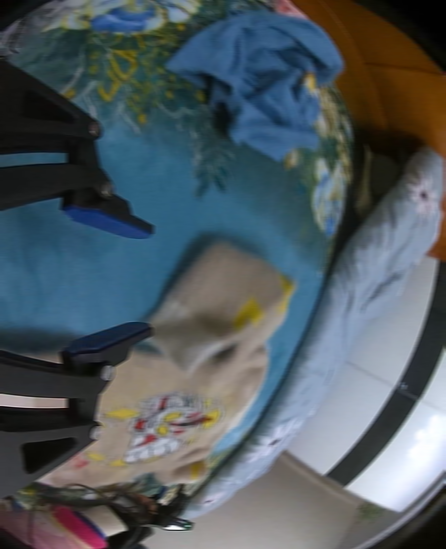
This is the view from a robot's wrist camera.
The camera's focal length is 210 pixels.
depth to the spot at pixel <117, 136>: 13.9 centimeters
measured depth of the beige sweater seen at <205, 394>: 28.8 centimeters
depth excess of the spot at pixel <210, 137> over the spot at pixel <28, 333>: 5.2 centimeters
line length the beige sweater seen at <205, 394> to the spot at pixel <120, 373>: 14.8 centimeters
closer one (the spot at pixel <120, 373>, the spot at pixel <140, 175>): the spot at pixel <140, 175>
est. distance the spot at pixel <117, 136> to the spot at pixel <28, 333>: 19.3 centimeters
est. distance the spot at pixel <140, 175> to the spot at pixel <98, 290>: 10.9 centimeters
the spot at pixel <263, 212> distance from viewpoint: 27.4 centimeters
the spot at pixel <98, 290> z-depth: 17.3 centimeters
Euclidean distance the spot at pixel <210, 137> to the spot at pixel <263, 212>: 12.8 centimeters
